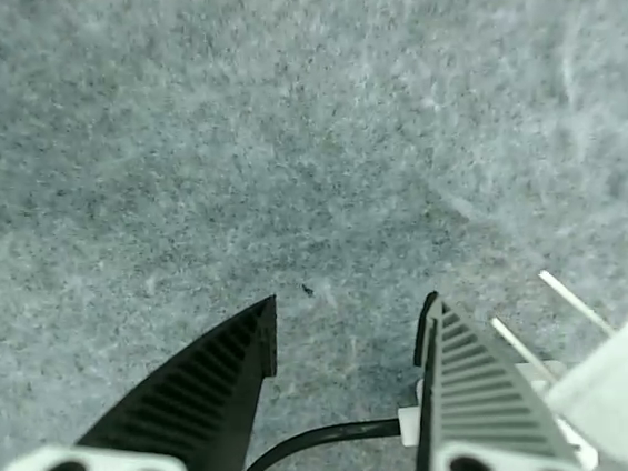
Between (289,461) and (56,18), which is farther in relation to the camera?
(289,461)

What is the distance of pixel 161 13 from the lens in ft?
0.424

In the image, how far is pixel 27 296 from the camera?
0.155 meters

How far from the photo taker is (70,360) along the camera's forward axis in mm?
162

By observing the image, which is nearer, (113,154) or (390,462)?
(113,154)

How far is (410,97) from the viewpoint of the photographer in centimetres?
13.5

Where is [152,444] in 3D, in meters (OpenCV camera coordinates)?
(-0.026, 0.034, 0.081)

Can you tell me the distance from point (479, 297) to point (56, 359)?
0.135 meters

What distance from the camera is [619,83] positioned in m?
0.134

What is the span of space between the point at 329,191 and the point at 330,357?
0.054 m

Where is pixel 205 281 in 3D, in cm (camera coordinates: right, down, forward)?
(-3.3, 1.4, 15.2)

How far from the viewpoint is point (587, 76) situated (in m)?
0.133

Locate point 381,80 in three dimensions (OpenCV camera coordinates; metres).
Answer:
(0.018, -0.041, 0.134)

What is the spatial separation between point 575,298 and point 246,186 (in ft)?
0.331

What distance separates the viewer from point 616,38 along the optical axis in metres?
0.130

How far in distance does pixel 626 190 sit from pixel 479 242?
4.1 centimetres

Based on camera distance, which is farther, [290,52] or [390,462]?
[390,462]

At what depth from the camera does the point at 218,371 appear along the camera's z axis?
101 mm

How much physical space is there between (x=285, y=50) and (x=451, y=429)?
98 millimetres

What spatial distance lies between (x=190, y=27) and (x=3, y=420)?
0.145m

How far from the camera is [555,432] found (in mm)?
82
